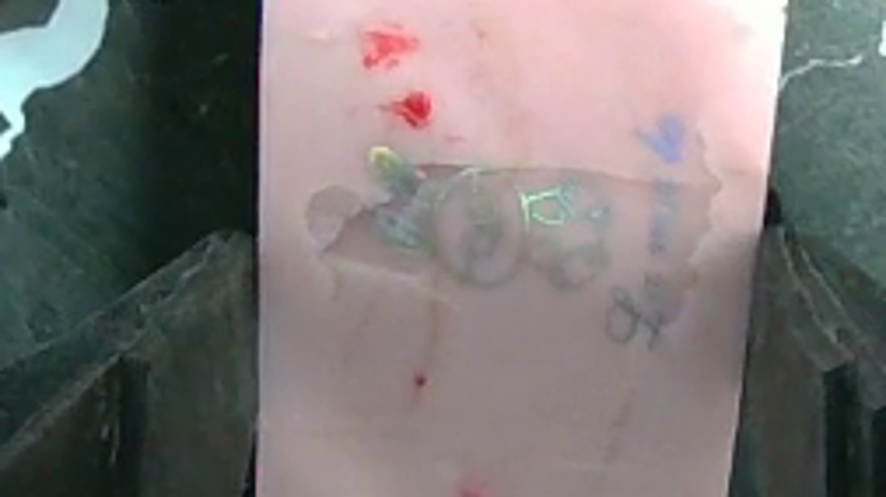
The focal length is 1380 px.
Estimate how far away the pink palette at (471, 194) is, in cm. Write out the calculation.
Actual size ≈ 5.1 cm
Edges: (261, 181), (761, 213)
Size in pixels = √((761 - 261)² + (213 - 181)²) = 501 px
Distance from the camera = focal length · actual size / size in pixels = 1380 · 5.1 / 501 = 14.0 cm
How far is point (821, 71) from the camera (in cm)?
15.0
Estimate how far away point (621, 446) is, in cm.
14.8
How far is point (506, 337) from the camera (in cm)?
14.5
